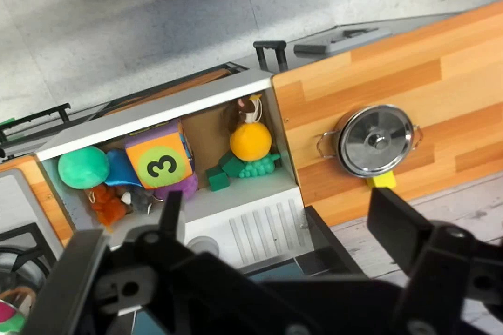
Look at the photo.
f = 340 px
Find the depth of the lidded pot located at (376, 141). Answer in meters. Looks like 0.429 meters.
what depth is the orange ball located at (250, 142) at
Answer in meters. Maybe 0.487 meters.
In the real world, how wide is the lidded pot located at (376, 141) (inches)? About 3.8 inches across.
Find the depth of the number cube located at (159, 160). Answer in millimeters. Maybe 463 millimeters.
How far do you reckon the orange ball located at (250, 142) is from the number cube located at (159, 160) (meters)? Looks like 0.130 meters.
